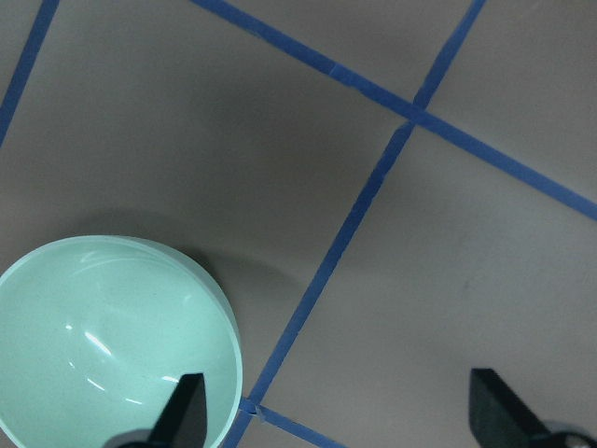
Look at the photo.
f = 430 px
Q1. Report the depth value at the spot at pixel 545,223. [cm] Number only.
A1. 27.5

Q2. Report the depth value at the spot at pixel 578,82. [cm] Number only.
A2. 26.2

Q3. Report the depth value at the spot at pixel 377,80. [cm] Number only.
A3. 26.4

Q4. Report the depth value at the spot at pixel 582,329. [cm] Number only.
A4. 28.6

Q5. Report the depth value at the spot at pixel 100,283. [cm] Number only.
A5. 27.8

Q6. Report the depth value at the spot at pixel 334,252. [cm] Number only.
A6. 28.1

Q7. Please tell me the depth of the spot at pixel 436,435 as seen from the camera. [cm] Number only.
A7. 29.9

